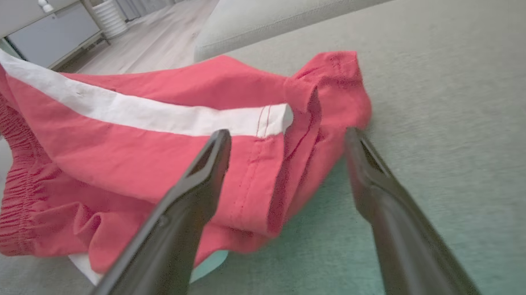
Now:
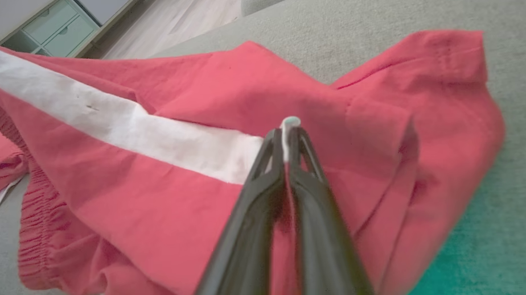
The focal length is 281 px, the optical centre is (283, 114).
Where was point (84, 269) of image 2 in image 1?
[61, 234]
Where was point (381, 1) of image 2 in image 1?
[303, 49]
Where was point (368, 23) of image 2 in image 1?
[293, 62]
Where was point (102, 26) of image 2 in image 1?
hidden
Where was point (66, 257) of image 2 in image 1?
[45, 225]
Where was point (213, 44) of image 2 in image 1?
hidden
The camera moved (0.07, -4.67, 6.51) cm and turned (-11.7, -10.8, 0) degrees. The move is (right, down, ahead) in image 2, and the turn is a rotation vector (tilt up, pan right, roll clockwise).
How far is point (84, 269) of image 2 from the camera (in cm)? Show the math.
In image 1: (61, 234)
Lens distortion: too large to triangulate
Estimated depth ≈ 15.0 cm
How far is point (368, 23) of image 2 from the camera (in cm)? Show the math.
In image 1: (293, 62)
Lens distortion: small
Without the rotation = (293, 62) rotated by (11.7, 10.8, 0) degrees = (350, -3)
Shift in y = -3 − 23 = -26 px
Pixels from centre = -3 − 114 = -117 px
Depth = (focal length × move down − pixels from centre × move ahead) ÷ shift = (281 × (-4.67) − (-117) × 6.51) ÷ (-26) = (-1312.27 − (-761.67)) ÷ (-26) = -550.6 ÷ (-26) = 21.2 cm
